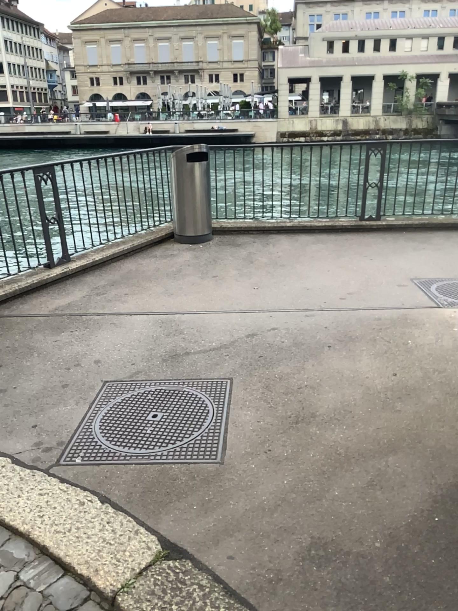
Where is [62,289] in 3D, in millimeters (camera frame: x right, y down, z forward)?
(-1609, -97, 4898)

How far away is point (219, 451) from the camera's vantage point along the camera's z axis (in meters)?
2.53

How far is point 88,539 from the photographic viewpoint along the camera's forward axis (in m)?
2.03

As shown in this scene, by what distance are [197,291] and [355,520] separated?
9.79 feet

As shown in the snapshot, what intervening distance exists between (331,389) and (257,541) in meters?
1.23

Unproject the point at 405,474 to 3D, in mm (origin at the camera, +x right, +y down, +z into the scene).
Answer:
(791, 785, 2252)

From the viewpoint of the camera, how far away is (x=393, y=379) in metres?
3.06

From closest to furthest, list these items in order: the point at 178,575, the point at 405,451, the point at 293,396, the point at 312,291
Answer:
the point at 178,575 → the point at 405,451 → the point at 293,396 → the point at 312,291

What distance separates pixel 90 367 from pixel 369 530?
2138 millimetres

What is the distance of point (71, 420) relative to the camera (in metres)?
2.88

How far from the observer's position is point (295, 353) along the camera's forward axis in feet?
11.4

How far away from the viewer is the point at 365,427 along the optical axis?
2.62 metres

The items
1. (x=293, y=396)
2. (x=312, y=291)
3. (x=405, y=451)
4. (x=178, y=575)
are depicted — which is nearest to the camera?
(x=178, y=575)

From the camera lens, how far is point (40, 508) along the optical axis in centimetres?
221

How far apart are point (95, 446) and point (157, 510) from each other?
62 centimetres

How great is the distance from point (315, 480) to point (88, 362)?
1876 mm

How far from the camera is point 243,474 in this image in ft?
7.72

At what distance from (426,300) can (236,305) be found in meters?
1.59

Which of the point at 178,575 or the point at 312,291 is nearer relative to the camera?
the point at 178,575

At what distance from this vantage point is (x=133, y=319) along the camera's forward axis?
4164 millimetres

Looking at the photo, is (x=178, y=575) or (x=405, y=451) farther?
(x=405, y=451)

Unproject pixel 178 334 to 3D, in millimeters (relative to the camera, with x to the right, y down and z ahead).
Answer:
(-375, 270, 3865)

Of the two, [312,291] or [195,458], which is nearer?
[195,458]
